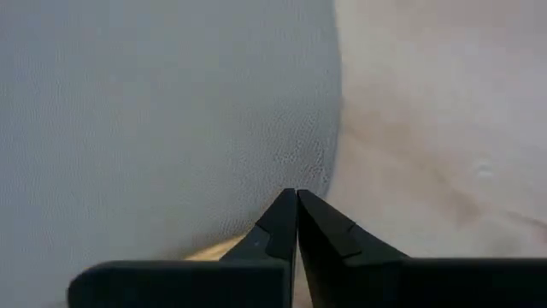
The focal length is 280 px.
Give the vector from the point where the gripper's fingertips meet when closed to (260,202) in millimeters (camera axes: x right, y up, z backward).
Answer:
(-16, -3, -16)

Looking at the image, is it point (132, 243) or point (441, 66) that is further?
point (132, 243)

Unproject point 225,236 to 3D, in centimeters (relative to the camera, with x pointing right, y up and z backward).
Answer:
(-2.2, -3.8, -12.8)

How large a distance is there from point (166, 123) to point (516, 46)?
0.488 ft

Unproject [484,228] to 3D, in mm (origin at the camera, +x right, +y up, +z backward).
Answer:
(86, -30, -111)

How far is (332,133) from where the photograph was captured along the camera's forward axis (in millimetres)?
119

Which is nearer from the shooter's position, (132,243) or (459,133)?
(459,133)

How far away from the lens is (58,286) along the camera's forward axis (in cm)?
14.4

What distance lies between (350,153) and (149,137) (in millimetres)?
94

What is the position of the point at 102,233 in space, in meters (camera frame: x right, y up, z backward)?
(-0.085, -0.039, -0.138)

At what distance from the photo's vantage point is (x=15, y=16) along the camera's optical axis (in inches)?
5.52

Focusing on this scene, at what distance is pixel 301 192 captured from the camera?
102 millimetres

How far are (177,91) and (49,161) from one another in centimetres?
7.9

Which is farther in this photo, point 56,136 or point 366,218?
point 56,136

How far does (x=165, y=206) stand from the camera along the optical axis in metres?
0.132

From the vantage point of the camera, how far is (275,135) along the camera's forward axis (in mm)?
123

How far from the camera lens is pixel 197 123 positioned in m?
0.128

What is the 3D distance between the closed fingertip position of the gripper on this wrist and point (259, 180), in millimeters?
24

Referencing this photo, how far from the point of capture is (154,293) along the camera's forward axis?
3.5 centimetres

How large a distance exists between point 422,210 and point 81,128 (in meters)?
0.164

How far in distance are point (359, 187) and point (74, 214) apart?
0.141m

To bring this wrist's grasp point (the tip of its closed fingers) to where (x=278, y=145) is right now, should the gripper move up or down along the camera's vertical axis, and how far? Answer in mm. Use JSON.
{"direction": "up", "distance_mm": 23}

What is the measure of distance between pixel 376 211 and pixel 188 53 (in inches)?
4.29

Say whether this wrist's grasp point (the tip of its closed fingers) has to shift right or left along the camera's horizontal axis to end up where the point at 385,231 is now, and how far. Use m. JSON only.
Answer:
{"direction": "right", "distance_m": 0.038}

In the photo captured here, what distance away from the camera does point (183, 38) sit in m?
0.127
